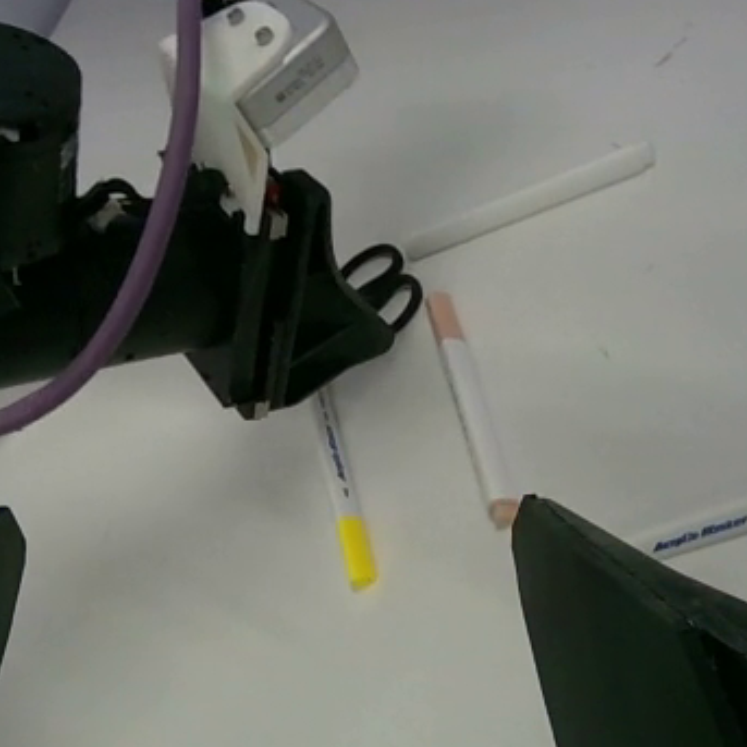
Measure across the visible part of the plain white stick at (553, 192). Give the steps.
True size ≈ 12.2 cm
Edge pixels: (405, 252), (654, 152)
Size in the image = √((654 − 405)² + (252 − 152)²) = 268 px
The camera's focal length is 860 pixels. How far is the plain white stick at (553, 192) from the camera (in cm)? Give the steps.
Distance = focal length × true size / size in the image = 860 × 12.2 / 268 = 39.1 cm
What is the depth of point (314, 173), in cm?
51.3
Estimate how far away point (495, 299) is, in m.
0.396
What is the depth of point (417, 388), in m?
0.401
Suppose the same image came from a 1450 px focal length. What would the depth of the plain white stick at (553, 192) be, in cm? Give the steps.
Distance = focal length × true size / size in the image = 1450 × 12.2 / 268 = 66.0 cm
